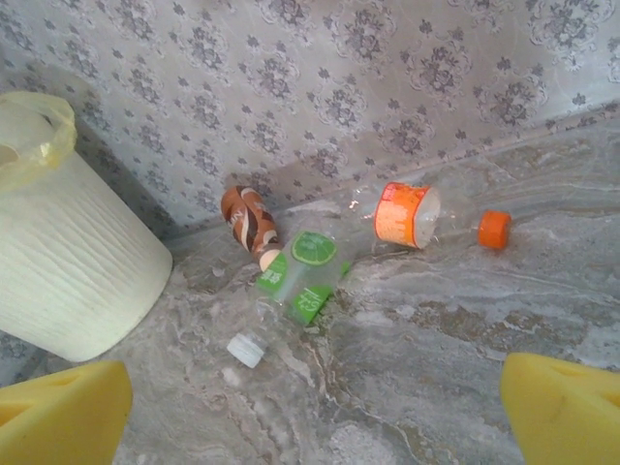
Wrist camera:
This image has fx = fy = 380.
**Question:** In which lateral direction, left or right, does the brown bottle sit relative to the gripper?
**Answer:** Left.

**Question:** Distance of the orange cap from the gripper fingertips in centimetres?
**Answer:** 26.1 centimetres.

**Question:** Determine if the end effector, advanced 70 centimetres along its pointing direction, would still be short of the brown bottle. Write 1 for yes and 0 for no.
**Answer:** 0

